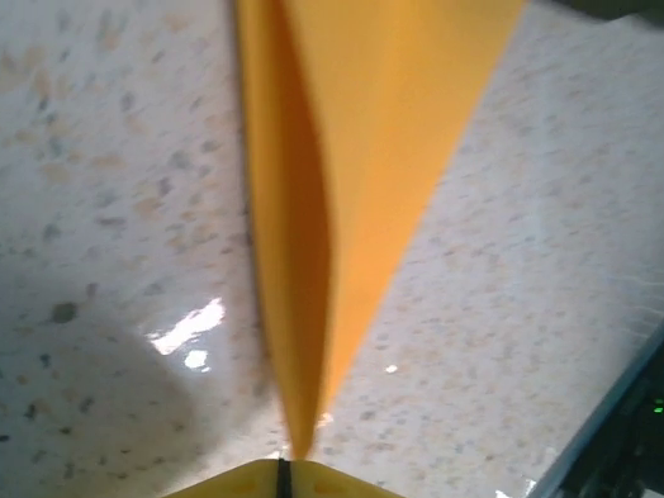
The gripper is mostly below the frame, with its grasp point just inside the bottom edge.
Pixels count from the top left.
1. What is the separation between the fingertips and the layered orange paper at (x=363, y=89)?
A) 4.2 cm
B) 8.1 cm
B)
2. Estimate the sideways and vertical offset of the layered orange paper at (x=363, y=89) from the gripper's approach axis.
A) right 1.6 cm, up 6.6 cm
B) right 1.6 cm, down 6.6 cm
A)
